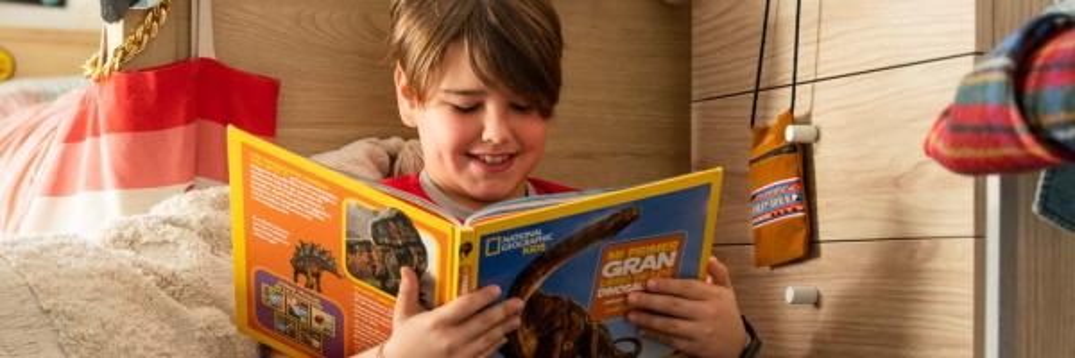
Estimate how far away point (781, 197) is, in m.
1.31
